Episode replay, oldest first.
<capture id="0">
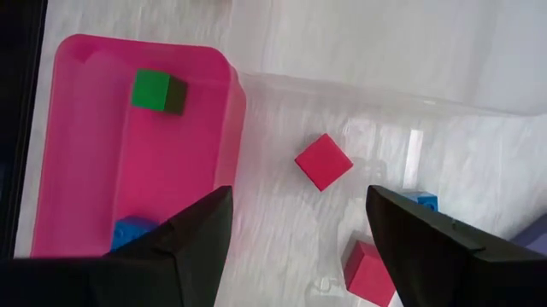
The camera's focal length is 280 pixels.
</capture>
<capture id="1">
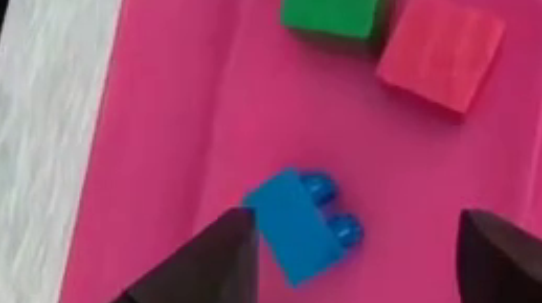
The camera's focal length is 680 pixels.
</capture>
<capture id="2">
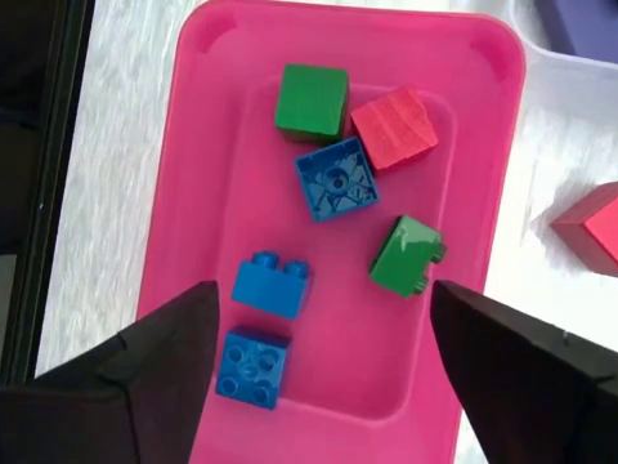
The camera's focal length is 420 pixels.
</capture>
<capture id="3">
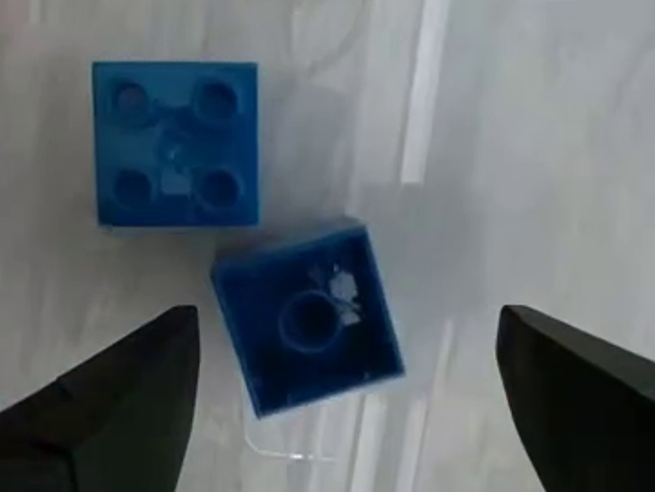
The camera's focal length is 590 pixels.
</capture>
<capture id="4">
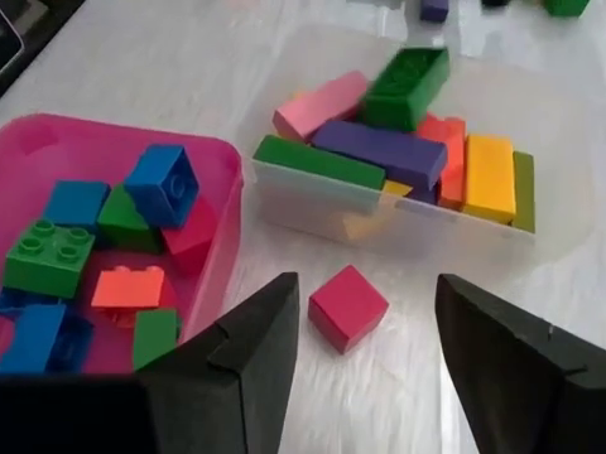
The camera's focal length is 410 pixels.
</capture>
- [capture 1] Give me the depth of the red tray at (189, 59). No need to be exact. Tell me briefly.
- 233 millimeters.
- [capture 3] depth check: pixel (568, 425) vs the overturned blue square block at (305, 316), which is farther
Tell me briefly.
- Looks like the overturned blue square block at (305, 316).
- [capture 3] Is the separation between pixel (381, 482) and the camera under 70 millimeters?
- no
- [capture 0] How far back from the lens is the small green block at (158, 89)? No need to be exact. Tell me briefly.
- 218 millimeters or so.
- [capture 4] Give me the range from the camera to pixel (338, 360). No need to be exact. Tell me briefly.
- I'd estimate 224 millimeters.
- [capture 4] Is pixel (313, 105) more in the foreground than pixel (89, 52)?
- yes
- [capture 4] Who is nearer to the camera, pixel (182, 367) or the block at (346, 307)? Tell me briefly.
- It looks like pixel (182, 367) is nearer.
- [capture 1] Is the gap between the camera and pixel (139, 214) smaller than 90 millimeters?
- no
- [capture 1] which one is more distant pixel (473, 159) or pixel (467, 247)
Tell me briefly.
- The more distant is pixel (473, 159).
